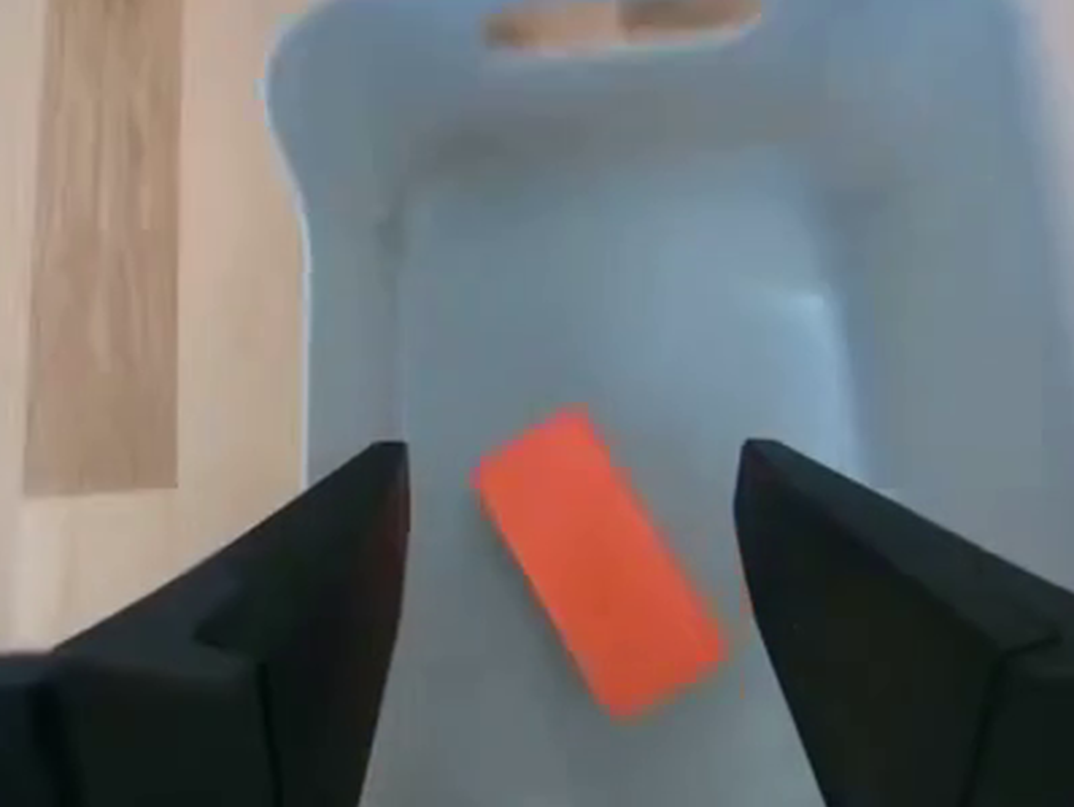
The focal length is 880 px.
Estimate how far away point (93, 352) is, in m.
0.24
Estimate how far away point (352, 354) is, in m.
0.19
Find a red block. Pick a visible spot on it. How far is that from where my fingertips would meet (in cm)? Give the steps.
Where the fingertips would meet: at (577, 480), depth ≈ 10.9 cm
Red block: at (603, 557), depth ≈ 17.6 cm
Forward = object depth − fingertip depth = 17.6 − 10.9 = 6.7 cm
Right of the fingertips ≈ 1.2 cm
Down from the fingertips ≈ 2.7 cm
Total distance = √(forward² + right² + down²) = √(6.7² + 1.2² + 2.7²) = 7.3 cm
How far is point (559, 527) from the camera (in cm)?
17.9
